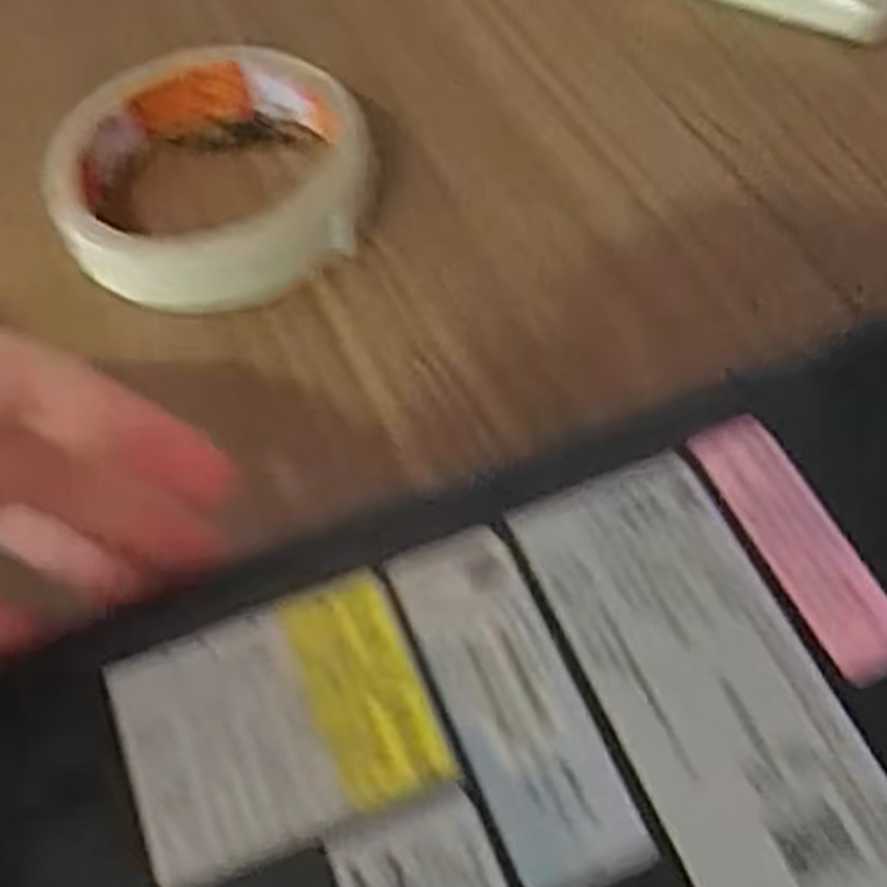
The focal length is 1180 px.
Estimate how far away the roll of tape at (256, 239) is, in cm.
34.1
